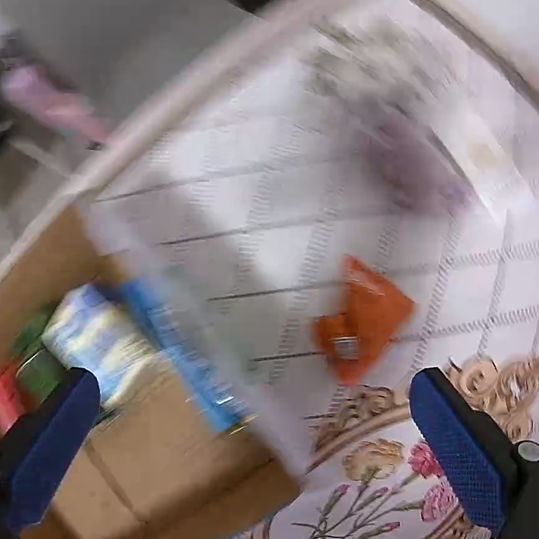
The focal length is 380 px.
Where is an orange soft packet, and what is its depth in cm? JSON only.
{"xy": [358, 325], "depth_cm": 30.2}
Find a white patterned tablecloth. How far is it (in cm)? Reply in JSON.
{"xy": [529, 333], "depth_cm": 28.4}
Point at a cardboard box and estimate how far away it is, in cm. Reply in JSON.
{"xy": [149, 468], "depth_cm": 32.5}
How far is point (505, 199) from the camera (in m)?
0.30
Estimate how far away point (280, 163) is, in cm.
34.6
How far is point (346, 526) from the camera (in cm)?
29.2
